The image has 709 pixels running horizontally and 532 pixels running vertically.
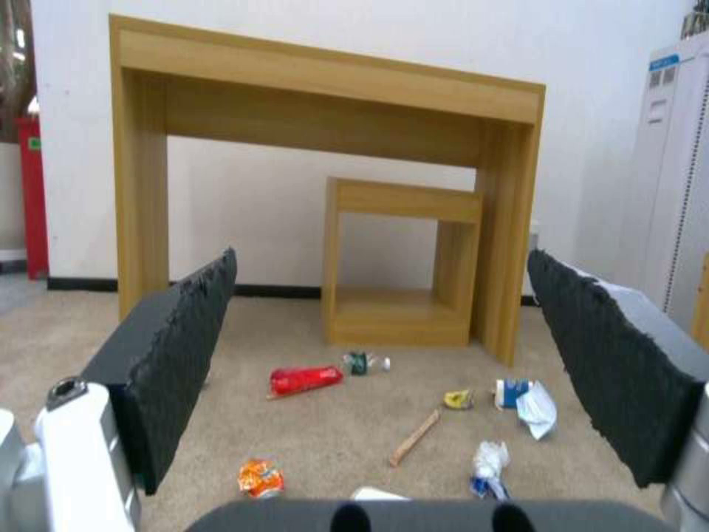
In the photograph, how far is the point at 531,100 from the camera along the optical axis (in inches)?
48.11

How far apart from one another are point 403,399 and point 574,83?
1.682 meters

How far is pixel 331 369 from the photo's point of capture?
1109 mm

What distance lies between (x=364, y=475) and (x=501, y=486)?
29.2 centimetres

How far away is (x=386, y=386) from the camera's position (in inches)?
44.17

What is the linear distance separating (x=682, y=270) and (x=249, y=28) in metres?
2.026

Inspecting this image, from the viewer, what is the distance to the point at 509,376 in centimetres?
125.6

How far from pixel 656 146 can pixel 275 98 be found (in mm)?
1643

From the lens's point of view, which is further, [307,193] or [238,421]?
[307,193]

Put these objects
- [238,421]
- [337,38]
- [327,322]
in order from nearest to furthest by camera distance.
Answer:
[238,421]
[327,322]
[337,38]

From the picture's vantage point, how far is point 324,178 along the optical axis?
1.748 meters

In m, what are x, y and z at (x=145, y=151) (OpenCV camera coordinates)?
(-0.688, -0.275, 1.154)

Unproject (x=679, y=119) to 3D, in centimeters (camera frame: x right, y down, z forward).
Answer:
(133.5, -45.0, 147.1)

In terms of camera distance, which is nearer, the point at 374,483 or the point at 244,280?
the point at 374,483

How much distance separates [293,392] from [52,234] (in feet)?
4.335

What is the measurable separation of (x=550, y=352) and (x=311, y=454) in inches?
44.07

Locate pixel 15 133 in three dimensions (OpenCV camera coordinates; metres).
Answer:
(-1.667, -0.480, 1.737)

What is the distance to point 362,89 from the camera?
1.122m

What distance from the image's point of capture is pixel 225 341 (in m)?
1.301

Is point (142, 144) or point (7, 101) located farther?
point (7, 101)

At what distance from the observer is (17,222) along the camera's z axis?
1711mm

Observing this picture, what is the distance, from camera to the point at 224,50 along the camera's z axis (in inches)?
40.77

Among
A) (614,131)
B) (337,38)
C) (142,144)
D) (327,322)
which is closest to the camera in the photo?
(142,144)
